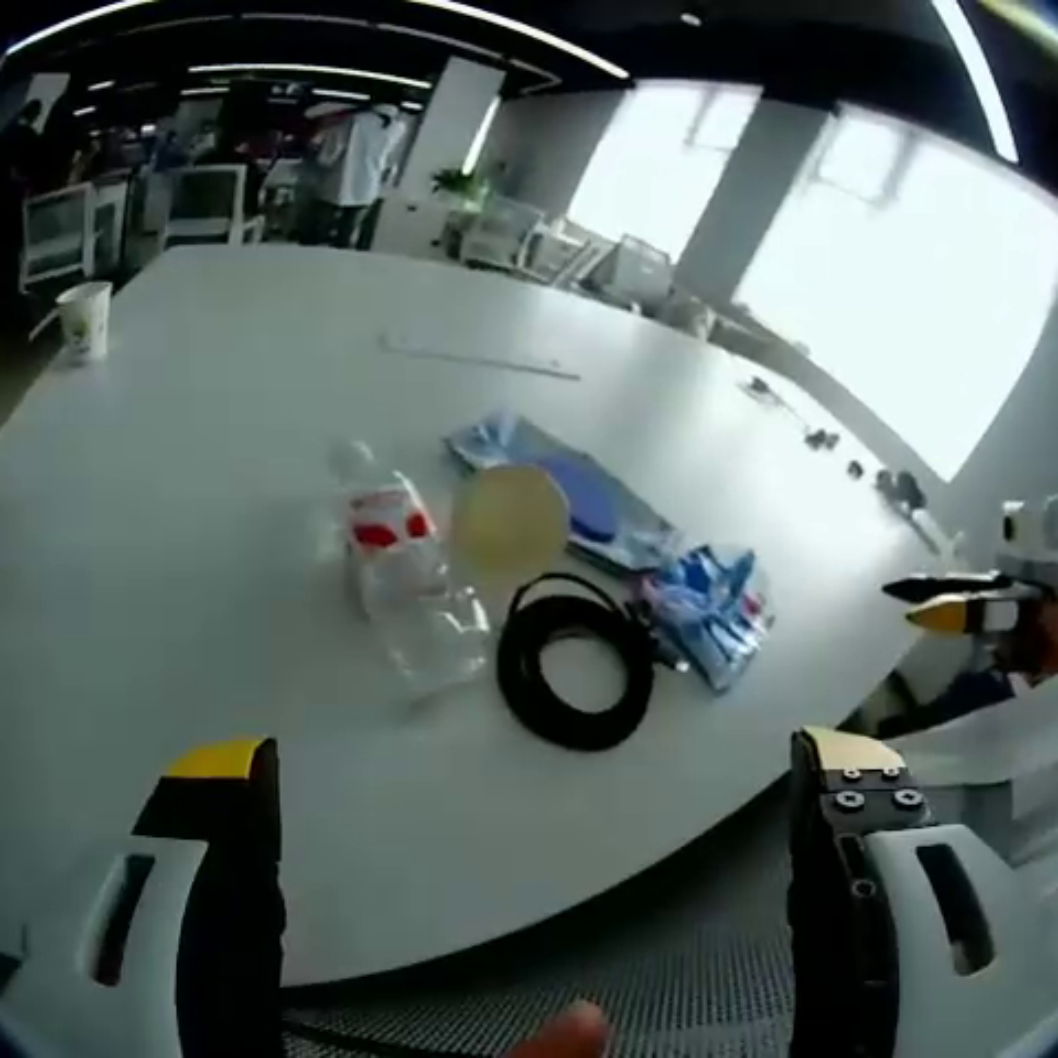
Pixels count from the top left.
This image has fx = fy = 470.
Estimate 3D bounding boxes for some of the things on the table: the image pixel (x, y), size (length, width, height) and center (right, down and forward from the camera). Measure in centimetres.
1. clear plastic bottle: [433, 627]; [17.9, 6.1, 5.7]; [-8.6, 0.9, 27.1] cm

